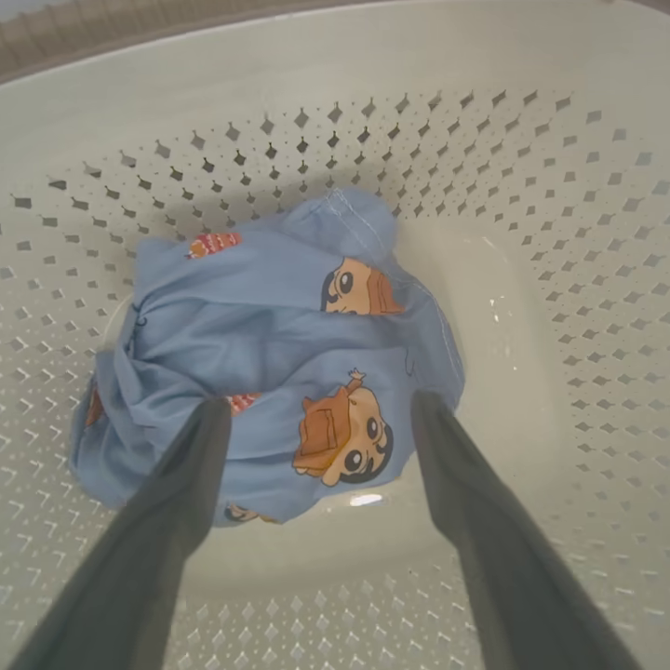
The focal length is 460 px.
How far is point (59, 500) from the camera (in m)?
0.19
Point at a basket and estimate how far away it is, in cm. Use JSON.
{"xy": [576, 234], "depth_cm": 21.2}
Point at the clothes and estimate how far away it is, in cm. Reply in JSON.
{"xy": [261, 327], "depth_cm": 17.7}
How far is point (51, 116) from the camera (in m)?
0.13
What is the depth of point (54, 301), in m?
0.19
